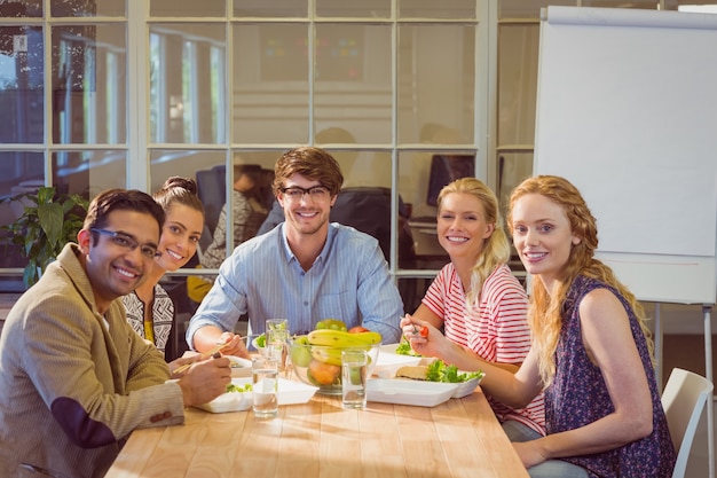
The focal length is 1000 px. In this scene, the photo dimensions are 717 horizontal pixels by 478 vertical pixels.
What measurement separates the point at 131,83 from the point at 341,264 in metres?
1.50

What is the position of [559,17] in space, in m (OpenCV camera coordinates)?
(0.74, -0.82, 3.71)

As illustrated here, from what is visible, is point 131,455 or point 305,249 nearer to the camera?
point 131,455

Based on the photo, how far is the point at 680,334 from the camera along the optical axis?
8219 millimetres

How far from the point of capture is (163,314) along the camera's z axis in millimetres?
3217

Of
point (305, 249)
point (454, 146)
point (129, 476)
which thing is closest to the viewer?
point (129, 476)

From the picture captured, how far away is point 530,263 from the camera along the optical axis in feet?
8.02

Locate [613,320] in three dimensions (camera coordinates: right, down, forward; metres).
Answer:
(0.58, 0.18, 2.28)

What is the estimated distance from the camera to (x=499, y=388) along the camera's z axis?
8.50 feet

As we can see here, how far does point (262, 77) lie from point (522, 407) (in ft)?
6.90

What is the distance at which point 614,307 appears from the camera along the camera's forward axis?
7.52ft

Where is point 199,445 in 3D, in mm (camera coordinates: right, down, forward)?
(-304, 395, 1917)

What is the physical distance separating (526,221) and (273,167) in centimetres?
192

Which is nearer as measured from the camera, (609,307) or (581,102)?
(609,307)

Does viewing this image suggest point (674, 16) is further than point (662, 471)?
Yes

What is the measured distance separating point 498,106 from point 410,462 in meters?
2.57

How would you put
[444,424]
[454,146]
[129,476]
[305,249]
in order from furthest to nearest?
[454,146]
[305,249]
[444,424]
[129,476]

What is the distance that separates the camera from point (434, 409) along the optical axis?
224cm

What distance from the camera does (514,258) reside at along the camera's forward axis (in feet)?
13.7

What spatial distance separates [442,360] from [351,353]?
0.48 m

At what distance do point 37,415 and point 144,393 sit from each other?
0.74ft

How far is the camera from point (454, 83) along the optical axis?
4188 mm

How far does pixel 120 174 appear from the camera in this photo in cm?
425
